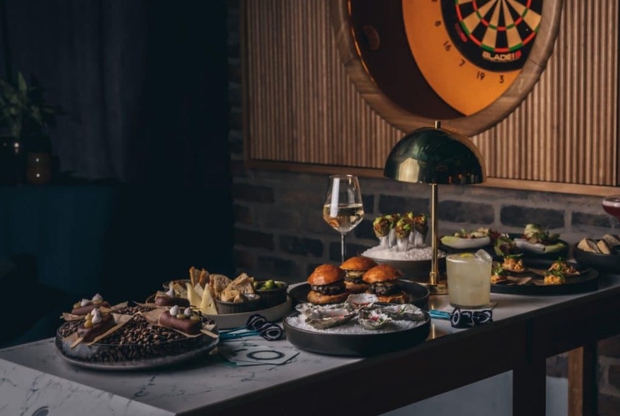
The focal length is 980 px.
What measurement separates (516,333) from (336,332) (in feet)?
1.77

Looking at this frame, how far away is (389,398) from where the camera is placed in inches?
74.3

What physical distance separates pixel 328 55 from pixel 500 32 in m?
0.65

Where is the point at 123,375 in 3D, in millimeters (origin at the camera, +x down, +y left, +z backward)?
(293, 327, -1711)

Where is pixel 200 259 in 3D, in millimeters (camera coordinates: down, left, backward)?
(203, 436, -3883)

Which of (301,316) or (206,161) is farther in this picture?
(206,161)

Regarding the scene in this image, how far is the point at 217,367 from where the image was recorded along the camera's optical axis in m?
1.75

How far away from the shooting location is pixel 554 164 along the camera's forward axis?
9.33ft

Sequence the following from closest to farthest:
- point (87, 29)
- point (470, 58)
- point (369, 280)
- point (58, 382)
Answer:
1. point (58, 382)
2. point (369, 280)
3. point (470, 58)
4. point (87, 29)

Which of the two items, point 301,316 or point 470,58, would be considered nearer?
point 301,316

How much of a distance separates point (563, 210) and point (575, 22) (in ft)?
1.77

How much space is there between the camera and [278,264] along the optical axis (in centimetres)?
377

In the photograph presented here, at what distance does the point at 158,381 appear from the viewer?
1.67 meters

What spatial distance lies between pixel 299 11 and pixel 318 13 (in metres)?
0.10

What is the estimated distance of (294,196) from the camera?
3660 mm

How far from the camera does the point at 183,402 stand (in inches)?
61.0

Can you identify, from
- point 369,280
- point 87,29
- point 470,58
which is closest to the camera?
point 369,280

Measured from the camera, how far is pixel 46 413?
5.45ft

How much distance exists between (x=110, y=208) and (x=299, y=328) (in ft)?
5.96

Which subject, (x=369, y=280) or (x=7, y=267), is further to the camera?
(x=7, y=267)

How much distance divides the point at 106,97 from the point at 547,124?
5.70 ft

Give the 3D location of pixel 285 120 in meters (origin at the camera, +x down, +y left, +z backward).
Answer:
(-0.33, 0.09, -3.63)

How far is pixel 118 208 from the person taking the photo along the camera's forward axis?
352 centimetres
